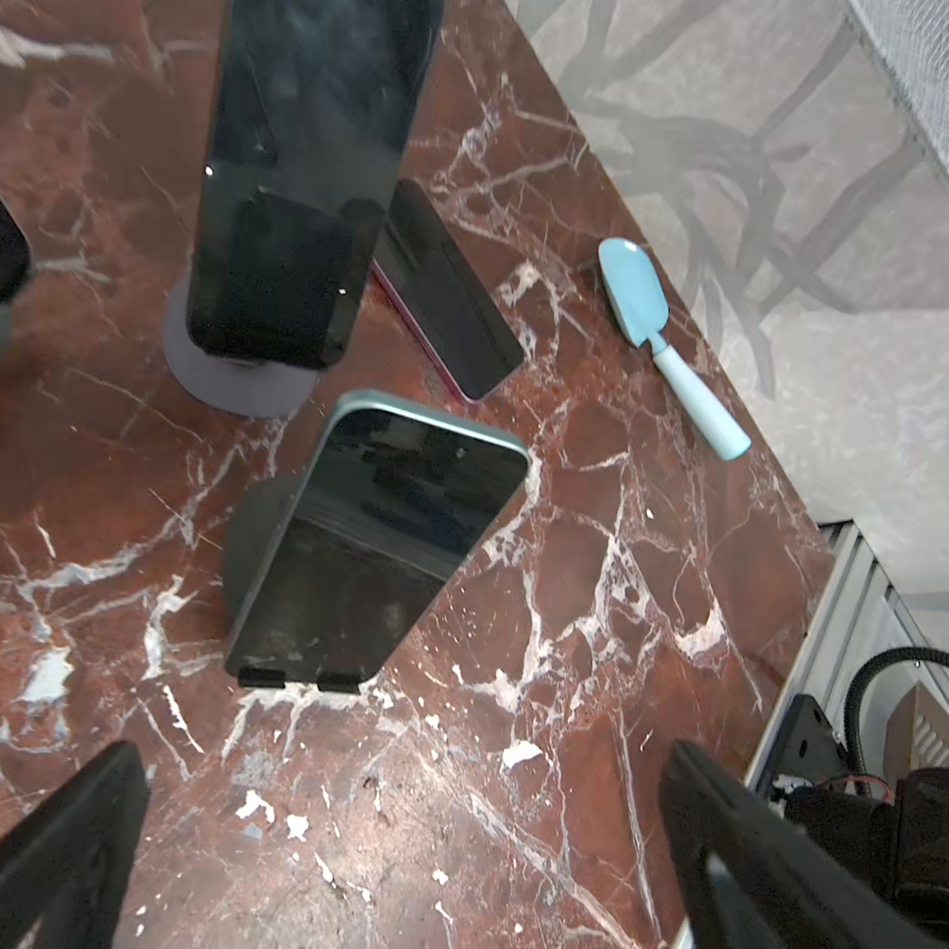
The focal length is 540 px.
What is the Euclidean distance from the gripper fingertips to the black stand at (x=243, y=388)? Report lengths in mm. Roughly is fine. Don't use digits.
two hundred thirty millimetres
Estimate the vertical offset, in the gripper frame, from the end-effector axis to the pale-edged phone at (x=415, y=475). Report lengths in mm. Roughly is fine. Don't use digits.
seven millimetres up
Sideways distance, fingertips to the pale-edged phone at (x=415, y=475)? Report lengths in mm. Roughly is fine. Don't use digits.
four millimetres right
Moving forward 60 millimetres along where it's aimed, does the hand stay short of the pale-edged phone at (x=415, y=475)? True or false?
true
